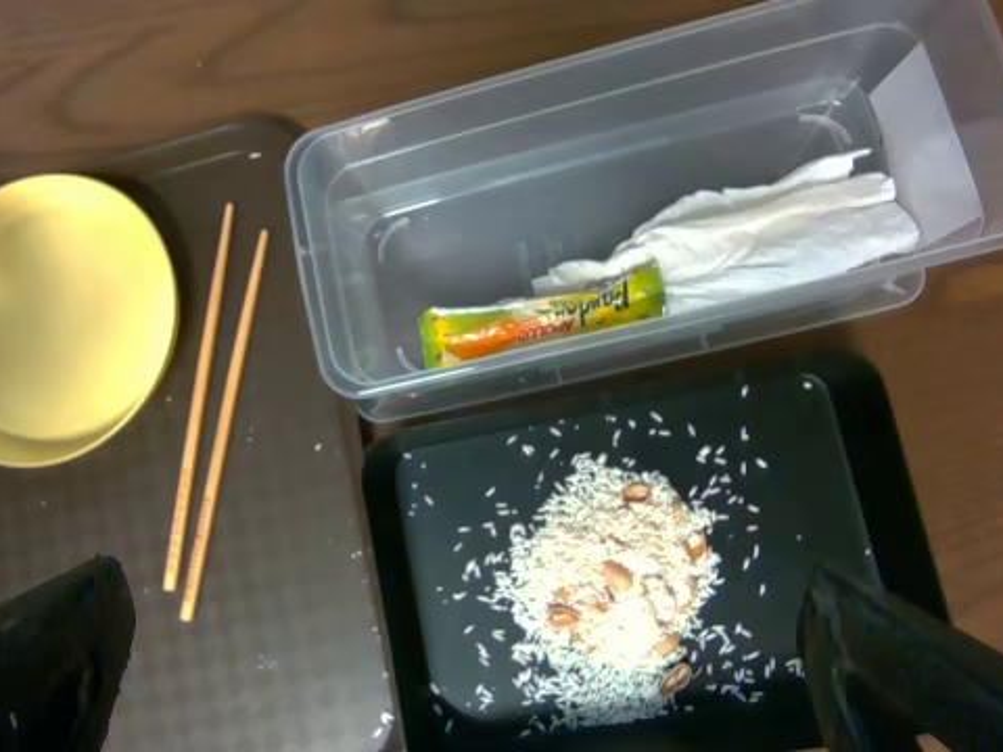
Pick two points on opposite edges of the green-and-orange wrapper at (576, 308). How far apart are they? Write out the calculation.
Actual size ≈ 13.2 cm
Edges: (422, 340), (664, 290)
Apparent size = √((664 − 422)² + (340 − 290)²) = 247 px
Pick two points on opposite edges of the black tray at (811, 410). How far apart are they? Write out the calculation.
Actual size ≈ 28.2 cm
Edges: (387, 622), (923, 533)
Apparent size = √((923 − 387)² + (622 − 533)²) = 543 px
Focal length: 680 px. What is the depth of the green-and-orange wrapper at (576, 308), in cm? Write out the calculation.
Depth = focal length × actual size / apparent size = 680 × 13.2 / 247 = 36.3 cm
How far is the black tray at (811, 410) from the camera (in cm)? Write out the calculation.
Depth = focal length × actual size / apparent size = 680 × 28.2 / 543 = 35.3 cm
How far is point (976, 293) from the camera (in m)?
0.37
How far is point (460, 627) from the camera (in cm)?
37.7
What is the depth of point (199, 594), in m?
0.40
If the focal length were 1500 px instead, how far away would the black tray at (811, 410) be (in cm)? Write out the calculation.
Depth = focal length × actual size / apparent size = 1500 × 28.2 / 543 = 77.9 cm
